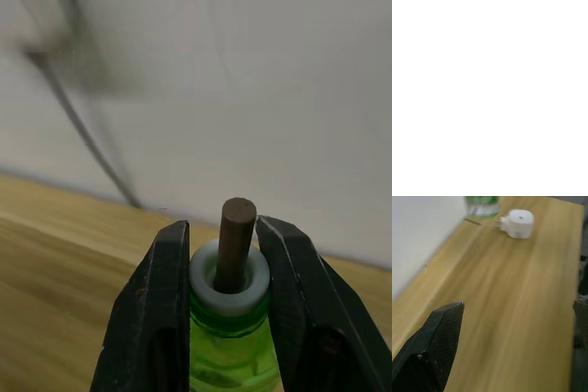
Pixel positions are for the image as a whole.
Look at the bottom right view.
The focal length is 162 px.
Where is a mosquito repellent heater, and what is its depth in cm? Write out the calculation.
Pixel: (516, 223)
Endpoints: (499, 222), (533, 225)
Span in pixels = sqrt((533 - 499)**2 + (225 - 222)**2) = 34 px
Physical span ~ 7.7 cm
Depth = focal length * physical span / span in pixels = 162 * 7.7 / 34 = 36.7 cm
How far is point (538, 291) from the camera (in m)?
0.29
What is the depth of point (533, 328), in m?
0.25
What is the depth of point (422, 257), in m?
0.30
